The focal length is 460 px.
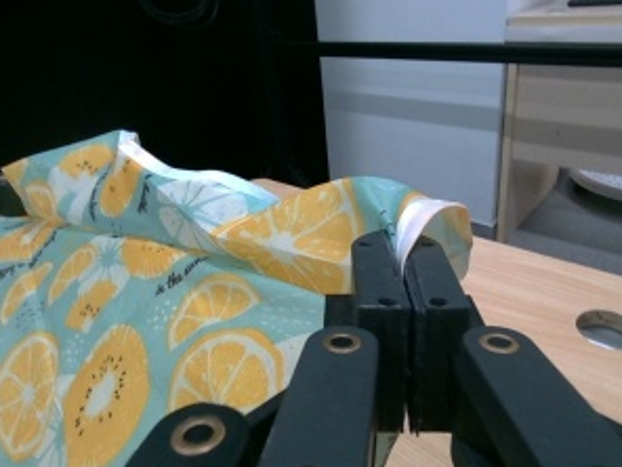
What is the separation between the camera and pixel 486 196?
1476mm

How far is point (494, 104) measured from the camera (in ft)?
4.360

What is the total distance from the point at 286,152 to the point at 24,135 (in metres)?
0.769

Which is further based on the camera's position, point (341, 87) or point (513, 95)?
point (341, 87)

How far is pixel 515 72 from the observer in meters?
1.276

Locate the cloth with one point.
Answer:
(169, 280)

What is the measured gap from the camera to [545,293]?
1.344 feet

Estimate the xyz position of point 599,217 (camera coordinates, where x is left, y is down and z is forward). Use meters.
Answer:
(-1.064, -0.059, 1.586)

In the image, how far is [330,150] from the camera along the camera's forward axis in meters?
1.733

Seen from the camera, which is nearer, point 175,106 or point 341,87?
point 175,106

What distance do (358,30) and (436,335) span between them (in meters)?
1.483

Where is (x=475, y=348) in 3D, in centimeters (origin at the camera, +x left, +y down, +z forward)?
(-2.5, 1.7, 6.6)

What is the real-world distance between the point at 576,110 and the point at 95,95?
50.31 inches

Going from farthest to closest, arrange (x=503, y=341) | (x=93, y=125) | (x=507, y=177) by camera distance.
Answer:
(x=507, y=177) → (x=93, y=125) → (x=503, y=341)

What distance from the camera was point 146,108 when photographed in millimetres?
1289

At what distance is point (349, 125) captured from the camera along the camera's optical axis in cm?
163.9

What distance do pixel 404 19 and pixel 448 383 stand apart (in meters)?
1.424

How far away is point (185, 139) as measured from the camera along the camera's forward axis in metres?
1.398
